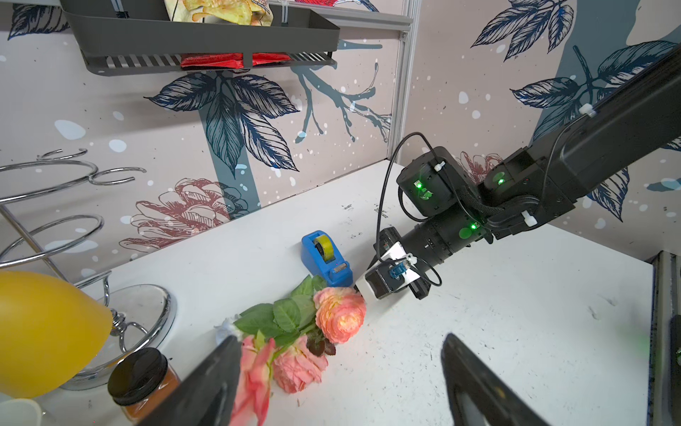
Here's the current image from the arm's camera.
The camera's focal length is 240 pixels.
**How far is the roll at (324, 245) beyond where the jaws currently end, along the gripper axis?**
304 mm

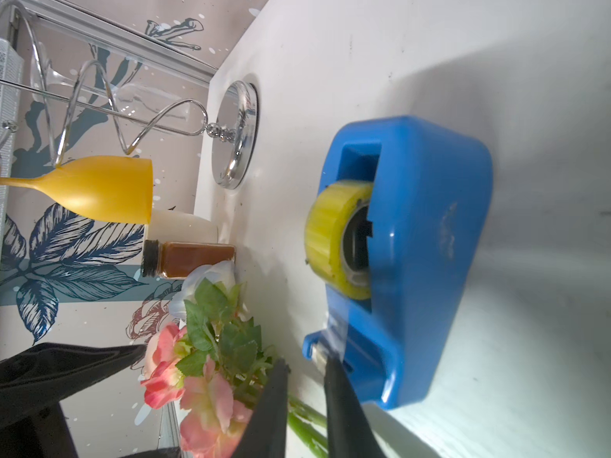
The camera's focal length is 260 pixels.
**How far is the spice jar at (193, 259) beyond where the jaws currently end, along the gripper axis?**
209 mm

